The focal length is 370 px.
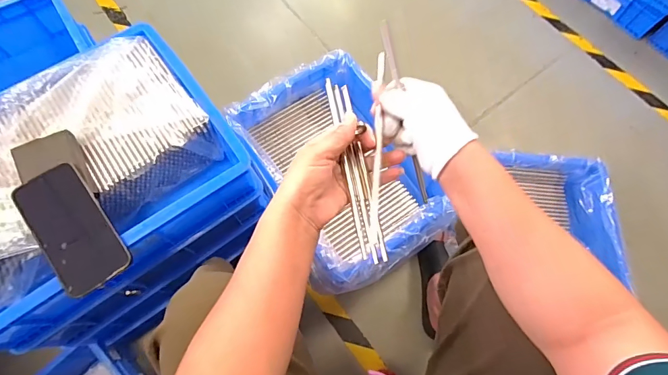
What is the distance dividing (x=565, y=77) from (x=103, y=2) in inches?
52.54

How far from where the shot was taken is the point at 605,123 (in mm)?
1017

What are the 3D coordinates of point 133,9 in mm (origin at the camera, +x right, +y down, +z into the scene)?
(-594, -526, 1106)

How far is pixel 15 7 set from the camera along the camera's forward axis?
728 mm

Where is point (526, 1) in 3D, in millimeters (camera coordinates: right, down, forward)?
(587, -566, 1138)

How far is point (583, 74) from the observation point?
1.027m

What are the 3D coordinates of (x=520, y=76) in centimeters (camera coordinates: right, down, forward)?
(51.9, -30.8, 103.9)

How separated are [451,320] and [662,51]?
114.6cm

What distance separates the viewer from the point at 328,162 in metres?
0.367

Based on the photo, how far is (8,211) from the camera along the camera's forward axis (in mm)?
483

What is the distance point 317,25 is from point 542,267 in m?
1.072

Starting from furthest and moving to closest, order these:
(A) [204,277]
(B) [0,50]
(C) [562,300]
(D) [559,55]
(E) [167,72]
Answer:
(D) [559,55], (B) [0,50], (E) [167,72], (A) [204,277], (C) [562,300]

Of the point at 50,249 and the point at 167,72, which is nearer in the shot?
the point at 50,249

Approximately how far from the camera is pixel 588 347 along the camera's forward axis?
1.051ft

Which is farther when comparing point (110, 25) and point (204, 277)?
point (110, 25)

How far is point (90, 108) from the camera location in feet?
1.767

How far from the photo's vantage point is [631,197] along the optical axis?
1.021 m

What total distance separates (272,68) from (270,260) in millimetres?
811

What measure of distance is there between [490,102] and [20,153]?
40.44 inches

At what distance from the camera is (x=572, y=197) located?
0.874 metres

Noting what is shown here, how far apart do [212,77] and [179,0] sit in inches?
11.47

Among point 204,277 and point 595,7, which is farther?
point 595,7

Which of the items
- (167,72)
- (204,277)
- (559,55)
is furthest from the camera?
(559,55)
